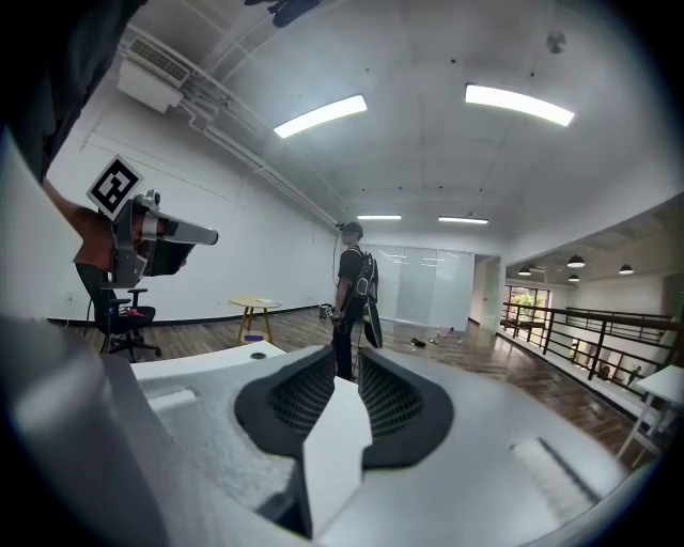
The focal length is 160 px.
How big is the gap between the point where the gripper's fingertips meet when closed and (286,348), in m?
2.205

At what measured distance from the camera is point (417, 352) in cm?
232.9

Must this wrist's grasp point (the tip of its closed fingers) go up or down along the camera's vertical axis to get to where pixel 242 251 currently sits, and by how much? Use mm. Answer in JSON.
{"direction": "up", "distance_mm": 405}

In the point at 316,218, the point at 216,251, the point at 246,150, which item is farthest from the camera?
the point at 316,218

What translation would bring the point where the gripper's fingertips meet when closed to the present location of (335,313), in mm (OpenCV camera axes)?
(-96, 298, 1246)

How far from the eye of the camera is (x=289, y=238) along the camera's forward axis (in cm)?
342.1

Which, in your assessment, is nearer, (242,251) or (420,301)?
(242,251)

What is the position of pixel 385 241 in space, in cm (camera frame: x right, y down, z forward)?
(112.8, -89.9, 469.8)

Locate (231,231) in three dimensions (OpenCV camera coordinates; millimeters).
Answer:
(-1853, -657, 2241)

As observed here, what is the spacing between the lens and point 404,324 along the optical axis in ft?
13.394

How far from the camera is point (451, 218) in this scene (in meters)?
3.069

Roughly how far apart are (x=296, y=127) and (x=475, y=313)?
20.790 feet

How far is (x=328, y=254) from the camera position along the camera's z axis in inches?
190.13

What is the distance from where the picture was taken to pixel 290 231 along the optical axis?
341.4 centimetres

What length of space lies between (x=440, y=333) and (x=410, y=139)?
394.0 centimetres

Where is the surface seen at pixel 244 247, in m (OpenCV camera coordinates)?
(-1.766, -0.428, 2.499)

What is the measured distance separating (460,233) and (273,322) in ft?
16.606

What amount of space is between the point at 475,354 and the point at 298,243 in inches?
165.28

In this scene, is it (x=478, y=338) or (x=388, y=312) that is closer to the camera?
(x=478, y=338)

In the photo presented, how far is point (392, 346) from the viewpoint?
2.512m

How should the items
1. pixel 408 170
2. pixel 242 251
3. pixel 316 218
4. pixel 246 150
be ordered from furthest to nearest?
pixel 316 218 → pixel 408 170 → pixel 242 251 → pixel 246 150

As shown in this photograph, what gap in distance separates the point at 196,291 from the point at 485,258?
6.485 metres

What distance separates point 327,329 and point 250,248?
2.047 meters

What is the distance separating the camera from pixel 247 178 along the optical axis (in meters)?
2.306

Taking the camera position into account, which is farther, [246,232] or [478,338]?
[478,338]

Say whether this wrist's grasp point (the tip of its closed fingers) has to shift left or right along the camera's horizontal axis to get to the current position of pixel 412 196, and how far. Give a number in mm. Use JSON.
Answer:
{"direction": "right", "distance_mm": 1590}

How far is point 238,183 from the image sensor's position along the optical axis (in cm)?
218.8
